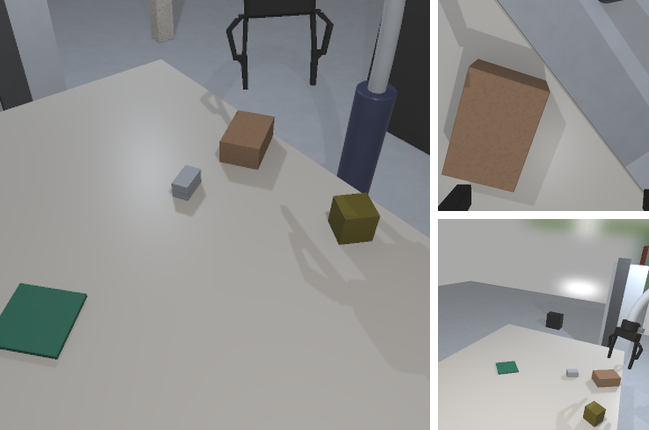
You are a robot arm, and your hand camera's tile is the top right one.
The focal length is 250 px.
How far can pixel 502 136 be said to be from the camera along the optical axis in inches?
9.52

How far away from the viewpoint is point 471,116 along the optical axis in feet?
0.765

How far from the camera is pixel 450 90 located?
10.73 inches

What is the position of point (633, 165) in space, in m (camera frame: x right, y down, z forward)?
(0.367, 0.245, 1.036)

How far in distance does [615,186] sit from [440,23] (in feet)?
0.925

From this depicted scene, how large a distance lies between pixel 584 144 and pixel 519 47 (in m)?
0.139

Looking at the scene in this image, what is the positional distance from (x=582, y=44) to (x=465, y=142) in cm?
70.2

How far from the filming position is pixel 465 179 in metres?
0.254

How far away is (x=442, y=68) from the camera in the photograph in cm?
26.5

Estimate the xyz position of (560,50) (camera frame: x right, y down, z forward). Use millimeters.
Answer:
(57, -188, 866)

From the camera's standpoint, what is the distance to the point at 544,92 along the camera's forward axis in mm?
231

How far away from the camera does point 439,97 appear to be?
274 millimetres

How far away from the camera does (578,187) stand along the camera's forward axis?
325 millimetres

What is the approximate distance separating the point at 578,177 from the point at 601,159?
0.038 metres

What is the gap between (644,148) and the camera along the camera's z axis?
1.013 m

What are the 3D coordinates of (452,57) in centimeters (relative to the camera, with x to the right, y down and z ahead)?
(-9.5, -5.0, 26.2)
